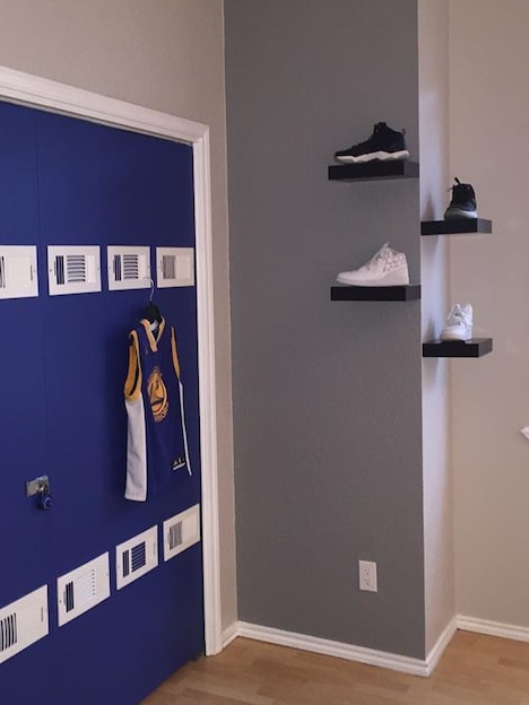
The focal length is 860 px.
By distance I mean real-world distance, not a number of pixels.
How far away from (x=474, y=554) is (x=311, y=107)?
1.82 m

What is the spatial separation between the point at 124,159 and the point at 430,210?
1103mm

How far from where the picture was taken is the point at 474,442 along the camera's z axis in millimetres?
3382

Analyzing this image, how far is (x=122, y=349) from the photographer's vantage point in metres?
2.73

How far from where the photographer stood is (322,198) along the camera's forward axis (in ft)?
10.2

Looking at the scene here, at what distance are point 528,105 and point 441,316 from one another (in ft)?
2.74

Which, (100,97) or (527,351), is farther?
(527,351)

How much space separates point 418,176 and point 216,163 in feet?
2.52

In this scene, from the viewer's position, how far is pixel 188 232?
10.1ft

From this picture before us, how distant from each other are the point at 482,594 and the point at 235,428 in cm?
116

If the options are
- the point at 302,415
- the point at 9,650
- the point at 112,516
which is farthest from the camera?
the point at 302,415

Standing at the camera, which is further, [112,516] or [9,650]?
[112,516]

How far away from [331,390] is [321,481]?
1.15ft

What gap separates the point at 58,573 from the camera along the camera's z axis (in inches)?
98.3

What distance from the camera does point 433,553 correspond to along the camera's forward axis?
10.5ft

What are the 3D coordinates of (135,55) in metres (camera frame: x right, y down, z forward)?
(-0.41, -0.95, 2.70)

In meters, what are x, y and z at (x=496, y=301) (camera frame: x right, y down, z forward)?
(0.88, -0.20, 3.28)

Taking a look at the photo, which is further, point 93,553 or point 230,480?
point 230,480

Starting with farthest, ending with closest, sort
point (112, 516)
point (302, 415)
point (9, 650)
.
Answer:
point (302, 415) > point (112, 516) > point (9, 650)

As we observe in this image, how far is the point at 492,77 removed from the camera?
3.19 metres

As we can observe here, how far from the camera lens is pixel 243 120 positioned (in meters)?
3.22

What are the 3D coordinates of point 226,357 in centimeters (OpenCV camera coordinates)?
(-15, 2, 333)

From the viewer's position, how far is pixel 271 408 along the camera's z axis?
330 cm
